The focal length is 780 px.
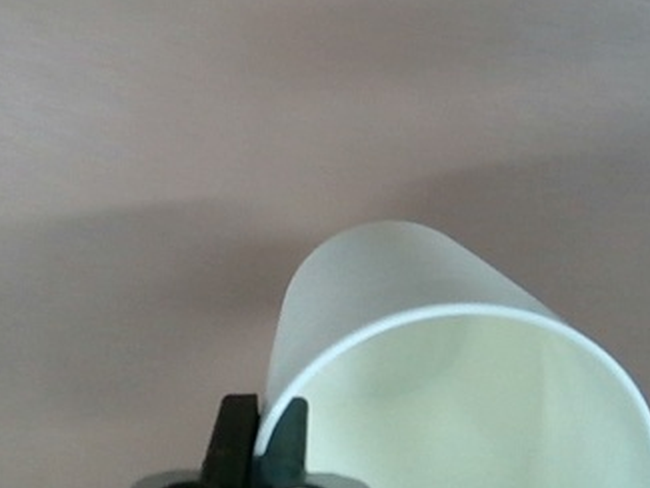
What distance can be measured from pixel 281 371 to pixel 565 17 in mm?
202

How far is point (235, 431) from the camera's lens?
0.491ft

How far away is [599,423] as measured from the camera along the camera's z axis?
6.31 inches

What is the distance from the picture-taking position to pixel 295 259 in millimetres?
296

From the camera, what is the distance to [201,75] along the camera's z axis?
277mm

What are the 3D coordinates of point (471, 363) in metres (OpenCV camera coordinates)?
(0.040, 0.032, 0.218)

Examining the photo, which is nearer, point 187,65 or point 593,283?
point 187,65

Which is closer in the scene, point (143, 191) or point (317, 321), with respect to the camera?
point (317, 321)

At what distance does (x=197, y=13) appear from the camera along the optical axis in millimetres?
272

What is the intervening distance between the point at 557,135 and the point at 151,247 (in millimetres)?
160

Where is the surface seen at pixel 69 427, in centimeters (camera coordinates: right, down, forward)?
(-9.8, 7.0, 30.1)

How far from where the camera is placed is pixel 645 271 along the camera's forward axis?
0.313m

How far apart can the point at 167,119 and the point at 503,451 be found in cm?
16.4

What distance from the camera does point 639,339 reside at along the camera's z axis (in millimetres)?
319

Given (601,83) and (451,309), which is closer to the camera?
(451,309)

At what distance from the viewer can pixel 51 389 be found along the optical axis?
29.7 cm

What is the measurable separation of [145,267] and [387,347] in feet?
0.349

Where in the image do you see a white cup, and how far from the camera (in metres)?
[465,431], 0.205 metres
